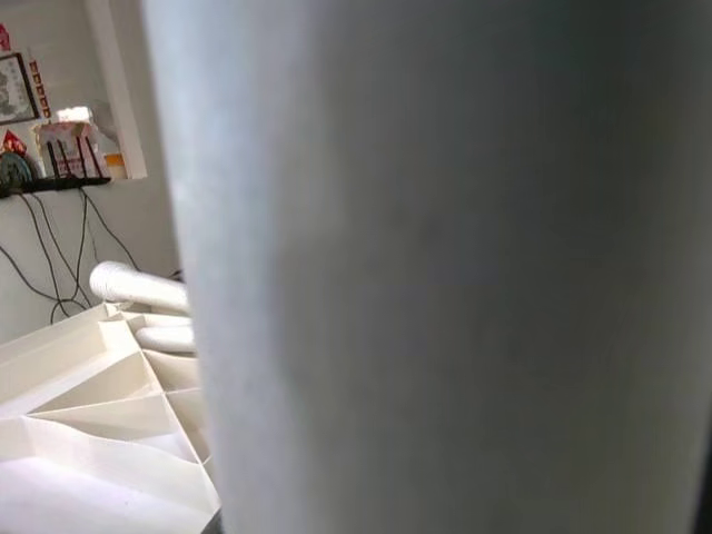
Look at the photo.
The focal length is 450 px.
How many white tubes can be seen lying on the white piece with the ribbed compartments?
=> Two white tubes
What's the camera depth reading for the leg at (444,267), in m? Reply in plain English.
=> Estimated at 0.07 metres.
How much distance separates the camera from the spot at pixel (299,404), in m? Reply in plain English.
=> Close to 0.08 metres.
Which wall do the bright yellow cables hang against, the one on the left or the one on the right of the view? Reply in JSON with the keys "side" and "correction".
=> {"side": "left", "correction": "The cables hanging against the wall are black, not bright yellow."}
Compare the depth of the spot at pixel (315,88) and the spot at pixel (296,314); which is closer to the camera? Reply in plain English.
=> The spot at pixel (315,88), I think.
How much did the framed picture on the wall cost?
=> The photo can't show what the framed picture cost.
What's the z-distance of the spot at pixel (625,154) from the camera, in m? Reply in plain English.
=> That's 0.06 metres.
